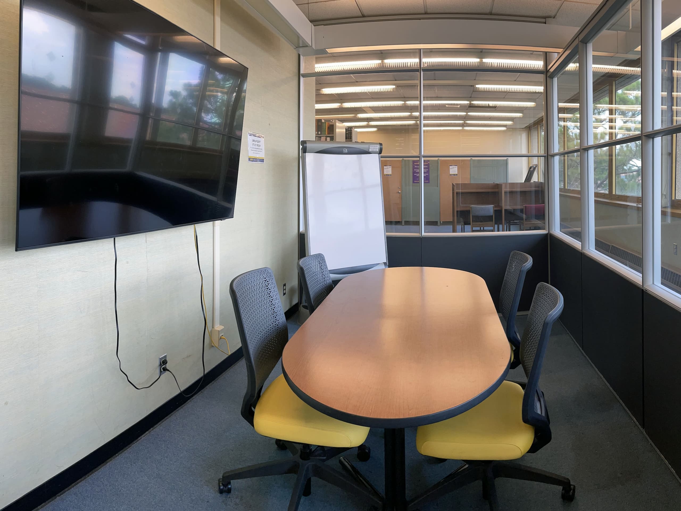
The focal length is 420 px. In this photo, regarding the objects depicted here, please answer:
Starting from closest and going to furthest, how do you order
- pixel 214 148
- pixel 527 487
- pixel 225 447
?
pixel 527 487
pixel 225 447
pixel 214 148

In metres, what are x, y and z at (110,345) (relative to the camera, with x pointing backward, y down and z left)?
(-2.22, 0.47, 1.21)

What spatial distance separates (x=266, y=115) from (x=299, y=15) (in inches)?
35.1

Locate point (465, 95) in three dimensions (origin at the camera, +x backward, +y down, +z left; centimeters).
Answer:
(-459, -174, -136)

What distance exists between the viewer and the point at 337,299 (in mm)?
2430

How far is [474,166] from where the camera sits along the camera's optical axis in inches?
184

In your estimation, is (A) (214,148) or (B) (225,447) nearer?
(B) (225,447)

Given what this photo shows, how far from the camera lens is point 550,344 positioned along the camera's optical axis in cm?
368

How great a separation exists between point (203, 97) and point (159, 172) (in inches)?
23.0

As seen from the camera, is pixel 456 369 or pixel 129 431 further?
pixel 129 431

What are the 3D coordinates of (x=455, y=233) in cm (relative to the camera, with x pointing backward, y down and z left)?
(-464, -24, -126)

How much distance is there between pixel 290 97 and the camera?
14.8ft

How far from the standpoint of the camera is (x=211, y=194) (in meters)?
2.81

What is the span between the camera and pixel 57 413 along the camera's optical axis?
196 cm

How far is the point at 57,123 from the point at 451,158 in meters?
3.81

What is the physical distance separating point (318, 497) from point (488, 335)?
1.07 metres

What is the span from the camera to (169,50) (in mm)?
2229

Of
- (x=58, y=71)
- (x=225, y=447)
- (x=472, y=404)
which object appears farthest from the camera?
(x=225, y=447)

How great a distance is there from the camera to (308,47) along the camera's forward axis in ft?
13.6

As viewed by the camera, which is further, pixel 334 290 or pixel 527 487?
pixel 334 290

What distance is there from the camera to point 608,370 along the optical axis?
2879 millimetres

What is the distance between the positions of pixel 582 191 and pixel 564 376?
5.04 feet

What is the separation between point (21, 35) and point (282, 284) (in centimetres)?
319
